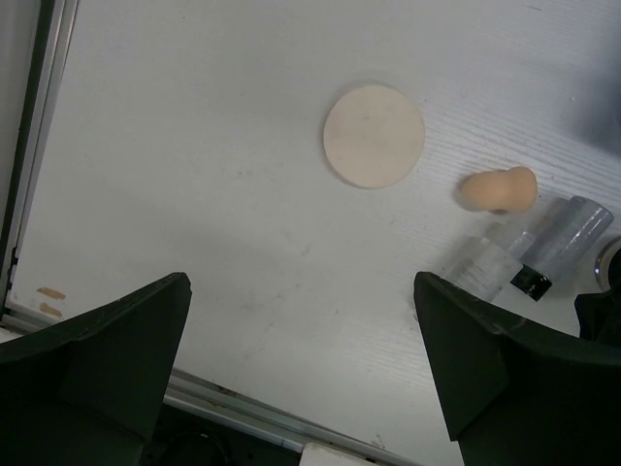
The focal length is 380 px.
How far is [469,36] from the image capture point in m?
0.32

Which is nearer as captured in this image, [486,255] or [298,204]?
[486,255]

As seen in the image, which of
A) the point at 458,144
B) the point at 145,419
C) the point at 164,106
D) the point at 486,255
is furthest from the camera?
the point at 164,106

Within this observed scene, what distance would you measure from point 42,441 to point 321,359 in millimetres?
313

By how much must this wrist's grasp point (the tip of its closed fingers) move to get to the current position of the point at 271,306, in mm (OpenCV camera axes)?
(-35, 49, 219)

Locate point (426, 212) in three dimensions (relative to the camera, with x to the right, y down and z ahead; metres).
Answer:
(0.102, -0.024, 0.342)

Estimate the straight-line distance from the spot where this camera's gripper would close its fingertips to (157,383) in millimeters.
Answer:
61

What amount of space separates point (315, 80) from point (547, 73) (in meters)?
0.20

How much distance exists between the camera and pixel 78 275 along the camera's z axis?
15.23 inches

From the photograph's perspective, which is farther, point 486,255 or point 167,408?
point 167,408

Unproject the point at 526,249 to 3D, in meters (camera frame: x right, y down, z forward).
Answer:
(0.179, 0.009, 0.316)

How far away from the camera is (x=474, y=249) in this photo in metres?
0.33

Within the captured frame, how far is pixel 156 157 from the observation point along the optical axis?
364 millimetres

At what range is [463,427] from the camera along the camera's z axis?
4.05 inches

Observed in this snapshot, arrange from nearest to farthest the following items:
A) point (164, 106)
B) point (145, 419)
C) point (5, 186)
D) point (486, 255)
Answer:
point (145, 419) < point (486, 255) < point (164, 106) < point (5, 186)

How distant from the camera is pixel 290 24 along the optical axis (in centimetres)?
33.7

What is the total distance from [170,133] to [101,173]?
82mm

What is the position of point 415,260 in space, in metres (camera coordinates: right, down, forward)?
(0.094, 0.020, 0.348)

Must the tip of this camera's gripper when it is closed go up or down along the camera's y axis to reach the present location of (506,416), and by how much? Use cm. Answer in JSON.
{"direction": "down", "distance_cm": 2.2}

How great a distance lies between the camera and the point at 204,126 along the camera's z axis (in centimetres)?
35.5

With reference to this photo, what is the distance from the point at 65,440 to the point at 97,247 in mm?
347

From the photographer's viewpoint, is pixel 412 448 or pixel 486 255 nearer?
pixel 486 255

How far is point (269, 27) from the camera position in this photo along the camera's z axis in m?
0.34

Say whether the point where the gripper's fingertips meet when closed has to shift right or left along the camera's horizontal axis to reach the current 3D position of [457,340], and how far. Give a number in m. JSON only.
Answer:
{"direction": "right", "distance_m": 0.046}

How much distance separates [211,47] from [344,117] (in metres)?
0.14

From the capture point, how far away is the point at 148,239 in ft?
1.23

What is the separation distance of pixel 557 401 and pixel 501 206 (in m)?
0.28
